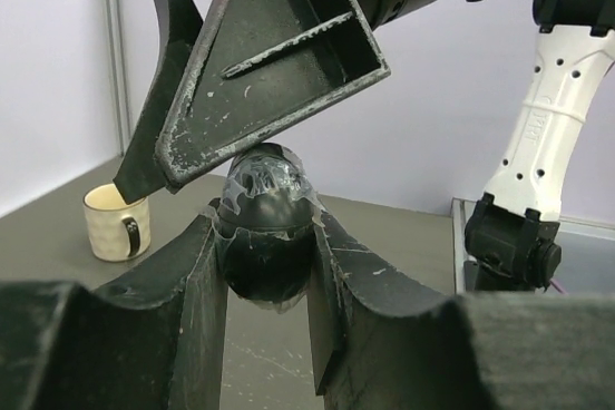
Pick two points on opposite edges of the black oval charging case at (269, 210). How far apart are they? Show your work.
Physical size ≈ 4.5 cm
Edges: (251, 300), (282, 147)
Size in the image = √((282 - 251)² + (300 - 147)²) = 156 px
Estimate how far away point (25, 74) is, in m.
0.76
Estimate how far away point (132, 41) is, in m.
0.95
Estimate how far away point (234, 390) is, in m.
0.42
